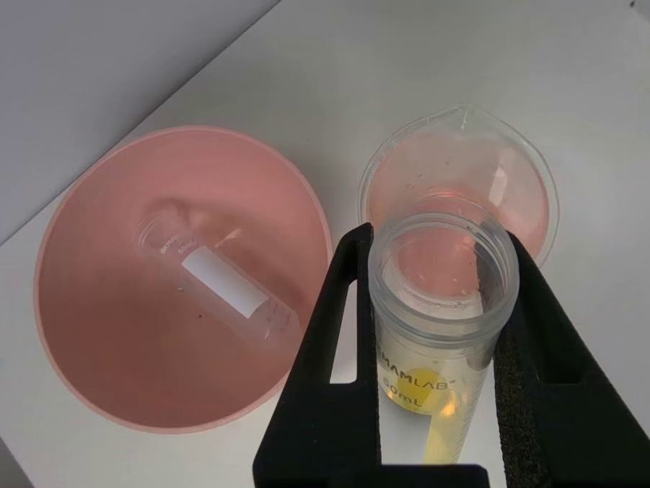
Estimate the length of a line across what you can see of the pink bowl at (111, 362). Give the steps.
True size ≈ 14.8 cm
Edges: (118, 422), (235, 131)
Size in the image = √((235 - 118)² + (422 - 131)²) = 314 px
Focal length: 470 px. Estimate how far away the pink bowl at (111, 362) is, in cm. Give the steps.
Distance from the camera = focal length · true size / size in the image = 470 · 14.8 / 314 = 22.2 cm
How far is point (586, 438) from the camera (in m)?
0.068
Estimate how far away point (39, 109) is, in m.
0.261
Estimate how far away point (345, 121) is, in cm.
31.4
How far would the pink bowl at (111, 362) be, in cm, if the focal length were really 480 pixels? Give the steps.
Distance from the camera = focal length · true size / size in the image = 480 · 14.8 / 314 = 22.6 cm
